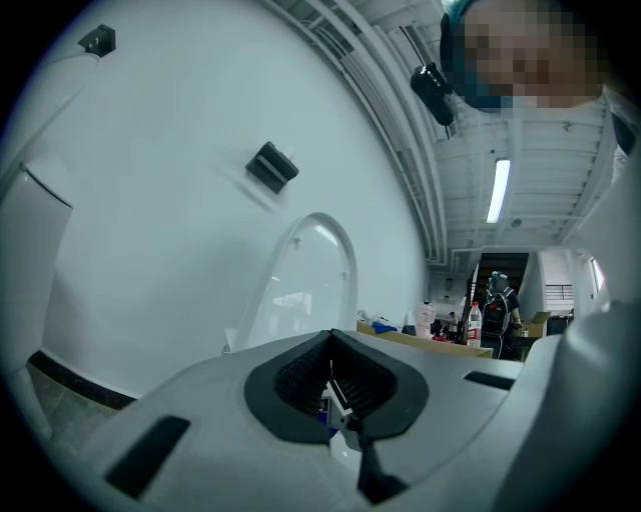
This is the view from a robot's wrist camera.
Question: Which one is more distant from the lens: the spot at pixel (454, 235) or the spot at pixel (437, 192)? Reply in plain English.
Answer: The spot at pixel (454, 235) is farther.

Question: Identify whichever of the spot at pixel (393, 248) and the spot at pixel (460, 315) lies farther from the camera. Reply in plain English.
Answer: My answer is the spot at pixel (460, 315).

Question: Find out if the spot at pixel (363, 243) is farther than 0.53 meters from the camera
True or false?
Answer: True.

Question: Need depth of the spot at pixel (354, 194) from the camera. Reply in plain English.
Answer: 1.00 meters or so.

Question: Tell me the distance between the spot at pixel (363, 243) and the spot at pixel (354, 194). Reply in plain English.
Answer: 0.35 meters

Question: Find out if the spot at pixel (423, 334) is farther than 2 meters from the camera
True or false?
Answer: False.

